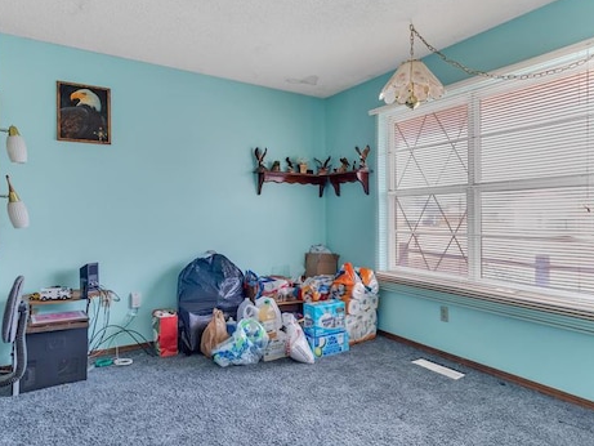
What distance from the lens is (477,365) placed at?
2.96 metres

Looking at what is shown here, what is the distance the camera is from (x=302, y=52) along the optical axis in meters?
3.32

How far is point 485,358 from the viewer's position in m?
2.92

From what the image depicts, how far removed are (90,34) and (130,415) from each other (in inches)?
105

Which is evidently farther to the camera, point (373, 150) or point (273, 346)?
point (373, 150)

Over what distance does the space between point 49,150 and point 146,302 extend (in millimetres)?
1448

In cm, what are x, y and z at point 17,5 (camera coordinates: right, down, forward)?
(-179, -139, 260)

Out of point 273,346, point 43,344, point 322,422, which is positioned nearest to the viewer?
point 322,422

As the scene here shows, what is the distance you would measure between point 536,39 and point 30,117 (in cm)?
366

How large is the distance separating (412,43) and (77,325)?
3222 mm

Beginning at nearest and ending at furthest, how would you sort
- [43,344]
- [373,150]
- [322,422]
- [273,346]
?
[322,422], [43,344], [273,346], [373,150]

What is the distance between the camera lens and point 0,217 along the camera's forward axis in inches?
116

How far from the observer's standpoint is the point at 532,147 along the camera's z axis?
8.93 feet

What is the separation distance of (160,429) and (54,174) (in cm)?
214

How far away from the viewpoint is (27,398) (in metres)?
2.53

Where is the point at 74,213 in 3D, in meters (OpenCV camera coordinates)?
(-1.78, -0.08, 3.22)

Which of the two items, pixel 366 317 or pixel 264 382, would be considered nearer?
pixel 264 382

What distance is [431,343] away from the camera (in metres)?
3.34

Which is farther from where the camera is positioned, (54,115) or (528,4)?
(54,115)

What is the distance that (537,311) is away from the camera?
254 cm

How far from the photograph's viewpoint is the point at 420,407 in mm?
2388

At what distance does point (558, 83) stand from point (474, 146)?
679mm

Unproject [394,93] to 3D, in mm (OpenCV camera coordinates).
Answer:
(641, -843, 2609)
